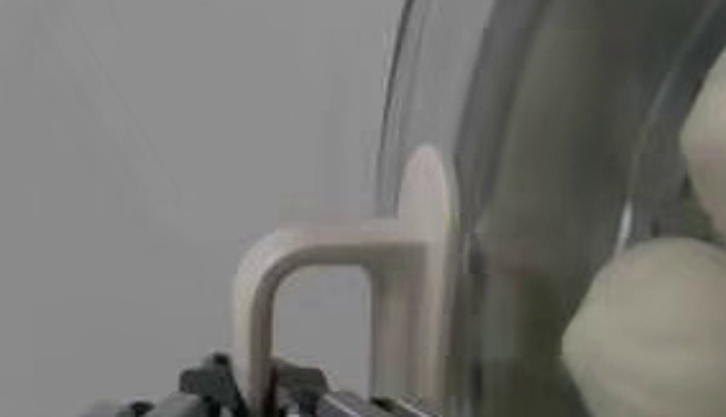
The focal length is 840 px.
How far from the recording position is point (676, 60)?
32.6 cm

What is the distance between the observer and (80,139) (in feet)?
1.558

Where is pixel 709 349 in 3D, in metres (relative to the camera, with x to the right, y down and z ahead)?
(0.098, 0.040, 0.267)

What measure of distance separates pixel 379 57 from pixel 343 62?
2.1 centimetres

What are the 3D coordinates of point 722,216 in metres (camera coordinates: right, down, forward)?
(0.088, 0.002, 0.230)

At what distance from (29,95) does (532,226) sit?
0.957ft

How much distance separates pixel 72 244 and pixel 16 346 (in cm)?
7.1

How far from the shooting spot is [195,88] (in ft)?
1.590

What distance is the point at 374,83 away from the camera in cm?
50.5

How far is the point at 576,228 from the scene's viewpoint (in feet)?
1.181

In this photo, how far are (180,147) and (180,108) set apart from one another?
0.023 metres

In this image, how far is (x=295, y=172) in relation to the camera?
501 mm

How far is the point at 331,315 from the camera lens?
514mm

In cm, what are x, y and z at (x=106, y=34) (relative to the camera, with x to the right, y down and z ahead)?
(-15.0, -10.2, 47.2)

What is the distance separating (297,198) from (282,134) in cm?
3.9

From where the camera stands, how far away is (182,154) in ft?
1.598

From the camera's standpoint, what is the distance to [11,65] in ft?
1.522
